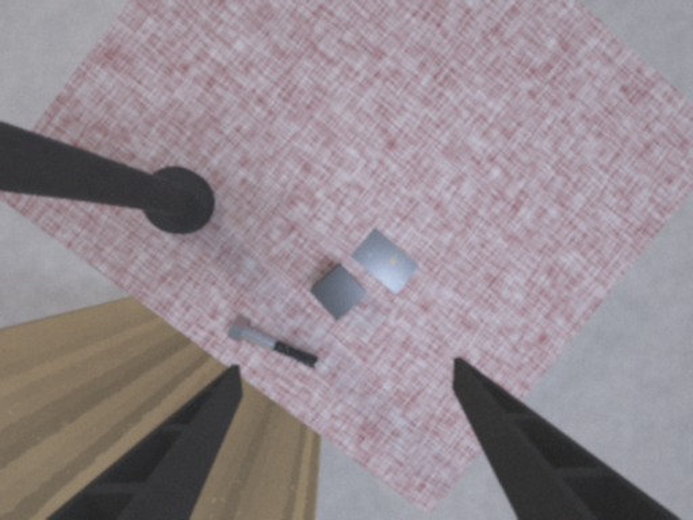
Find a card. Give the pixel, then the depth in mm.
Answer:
[385,260], 413 mm

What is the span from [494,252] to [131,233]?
0.515 metres

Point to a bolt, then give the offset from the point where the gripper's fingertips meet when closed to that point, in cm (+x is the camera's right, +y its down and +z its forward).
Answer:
(268, 341), offset (-10.5, 6.5, 27.4)

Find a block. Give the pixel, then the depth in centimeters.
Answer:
(337,291), 36.1 centimeters

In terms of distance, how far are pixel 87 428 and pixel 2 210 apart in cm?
121.5

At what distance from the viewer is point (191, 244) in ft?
1.319

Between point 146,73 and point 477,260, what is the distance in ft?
1.727

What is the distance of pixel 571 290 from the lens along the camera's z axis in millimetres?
426

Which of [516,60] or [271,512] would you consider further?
[271,512]

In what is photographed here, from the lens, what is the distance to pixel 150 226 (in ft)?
1.308

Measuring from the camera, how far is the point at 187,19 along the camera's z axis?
1.272 ft

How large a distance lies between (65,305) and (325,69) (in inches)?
57.12

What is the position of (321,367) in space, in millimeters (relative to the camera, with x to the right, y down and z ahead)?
(-36, 156, 417)

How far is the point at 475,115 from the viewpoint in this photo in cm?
40.8

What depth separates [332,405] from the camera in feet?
1.380

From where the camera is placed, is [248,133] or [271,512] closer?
[248,133]

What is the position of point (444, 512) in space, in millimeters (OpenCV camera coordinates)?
(442, 1136, 1293)

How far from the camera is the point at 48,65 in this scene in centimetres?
114.0

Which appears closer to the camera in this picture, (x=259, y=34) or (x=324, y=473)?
(x=259, y=34)

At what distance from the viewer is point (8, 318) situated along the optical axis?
46.47 inches
